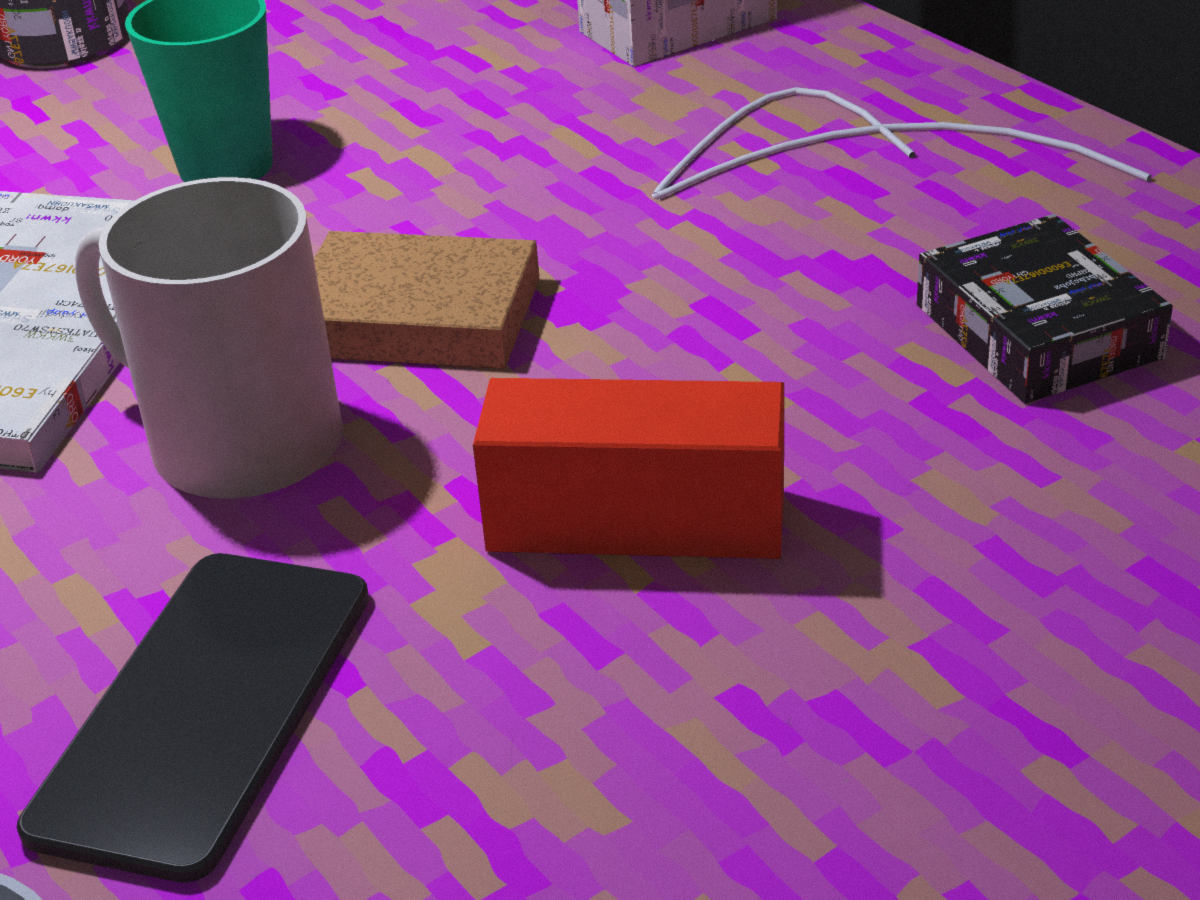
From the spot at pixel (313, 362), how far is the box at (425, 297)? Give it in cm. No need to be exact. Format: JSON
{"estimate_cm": 10}
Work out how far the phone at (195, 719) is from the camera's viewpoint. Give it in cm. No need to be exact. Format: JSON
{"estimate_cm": 68}
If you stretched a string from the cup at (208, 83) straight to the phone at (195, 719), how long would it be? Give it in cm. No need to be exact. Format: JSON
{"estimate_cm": 40}
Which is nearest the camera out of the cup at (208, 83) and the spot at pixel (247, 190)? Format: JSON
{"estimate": "spot at pixel (247, 190)"}
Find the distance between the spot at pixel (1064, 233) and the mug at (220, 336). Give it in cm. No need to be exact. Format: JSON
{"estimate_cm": 38}
